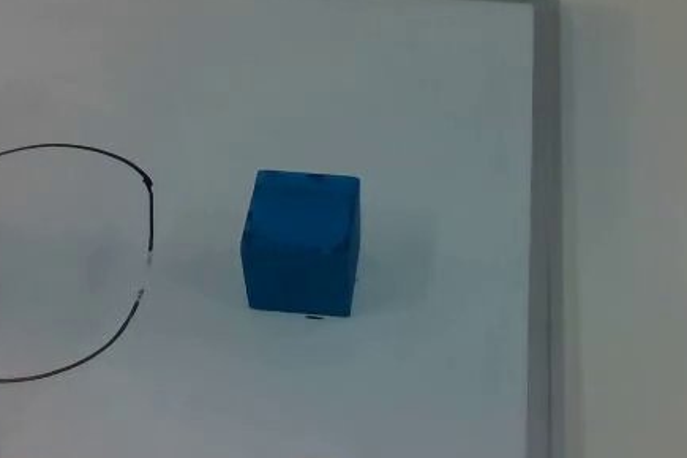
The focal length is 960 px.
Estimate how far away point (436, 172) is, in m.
0.527
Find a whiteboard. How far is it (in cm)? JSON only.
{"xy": [81, 120], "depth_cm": 55.8}
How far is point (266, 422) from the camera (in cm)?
42.9
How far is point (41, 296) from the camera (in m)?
0.475
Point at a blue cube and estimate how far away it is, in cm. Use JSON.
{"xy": [302, 231], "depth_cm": 43.1}
